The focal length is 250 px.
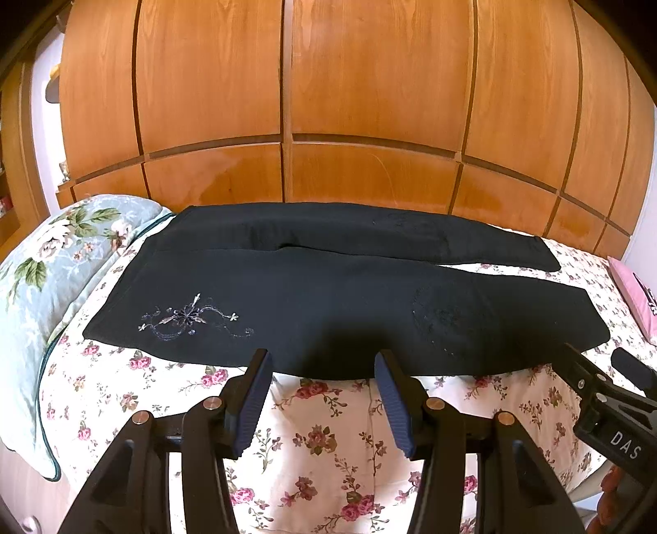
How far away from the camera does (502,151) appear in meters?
0.42

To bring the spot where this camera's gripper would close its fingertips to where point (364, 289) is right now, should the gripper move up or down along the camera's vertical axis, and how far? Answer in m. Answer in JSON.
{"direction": "up", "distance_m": 0.029}

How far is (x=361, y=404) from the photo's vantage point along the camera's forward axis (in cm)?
21.0

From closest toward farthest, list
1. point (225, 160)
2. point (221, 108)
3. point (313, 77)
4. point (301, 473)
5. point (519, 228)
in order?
point (301, 473) → point (313, 77) → point (221, 108) → point (225, 160) → point (519, 228)

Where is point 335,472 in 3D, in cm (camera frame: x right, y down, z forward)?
(1.0, 14.8, 16.1)

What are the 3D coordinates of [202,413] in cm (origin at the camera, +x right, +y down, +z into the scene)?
(-4.0, 4.2, 6.9)

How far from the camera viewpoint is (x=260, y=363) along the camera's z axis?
10.2 centimetres

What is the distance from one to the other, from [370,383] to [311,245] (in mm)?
225

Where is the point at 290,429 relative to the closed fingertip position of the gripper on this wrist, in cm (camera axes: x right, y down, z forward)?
(-2.7, 8.8, 5.9)

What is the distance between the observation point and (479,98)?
350mm

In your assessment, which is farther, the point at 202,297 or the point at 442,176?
the point at 442,176

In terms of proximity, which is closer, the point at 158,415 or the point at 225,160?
the point at 158,415

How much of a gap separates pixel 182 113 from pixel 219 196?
0.23 meters

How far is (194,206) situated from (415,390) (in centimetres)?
59.9

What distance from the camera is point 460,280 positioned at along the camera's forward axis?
0.34 metres

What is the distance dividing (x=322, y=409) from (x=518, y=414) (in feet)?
0.69

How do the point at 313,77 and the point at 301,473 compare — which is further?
the point at 313,77

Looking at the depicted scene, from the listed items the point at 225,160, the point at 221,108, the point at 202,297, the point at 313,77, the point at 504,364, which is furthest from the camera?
the point at 225,160

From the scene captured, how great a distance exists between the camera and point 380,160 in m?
0.48

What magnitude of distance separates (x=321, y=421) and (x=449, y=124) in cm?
57.3

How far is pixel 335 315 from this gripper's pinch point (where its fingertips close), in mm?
156

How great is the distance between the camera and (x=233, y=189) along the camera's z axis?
53.3 cm

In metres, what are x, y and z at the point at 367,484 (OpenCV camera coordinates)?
(0.035, 0.157, 0.152)

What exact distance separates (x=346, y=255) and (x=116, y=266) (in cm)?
42.0

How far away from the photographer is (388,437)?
0.604 feet

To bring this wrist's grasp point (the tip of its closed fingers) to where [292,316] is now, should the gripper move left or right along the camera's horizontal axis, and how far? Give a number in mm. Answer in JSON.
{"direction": "left", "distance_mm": 34}

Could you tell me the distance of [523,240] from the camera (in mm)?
436
